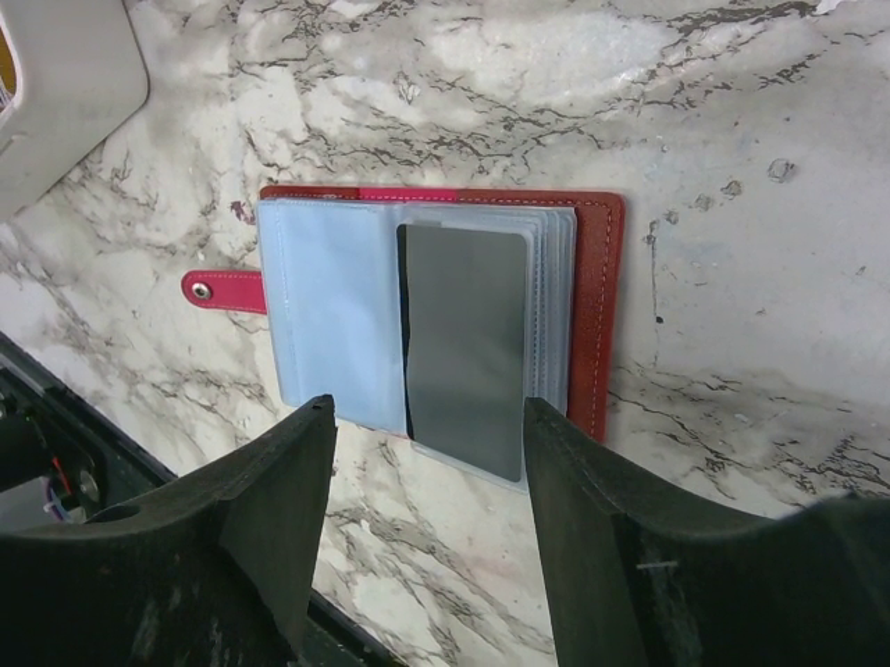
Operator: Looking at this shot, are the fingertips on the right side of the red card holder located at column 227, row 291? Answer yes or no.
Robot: Yes
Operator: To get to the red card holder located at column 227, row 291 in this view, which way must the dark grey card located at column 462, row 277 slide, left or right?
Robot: left
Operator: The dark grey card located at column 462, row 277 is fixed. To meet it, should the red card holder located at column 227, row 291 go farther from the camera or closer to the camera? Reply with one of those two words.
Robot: closer
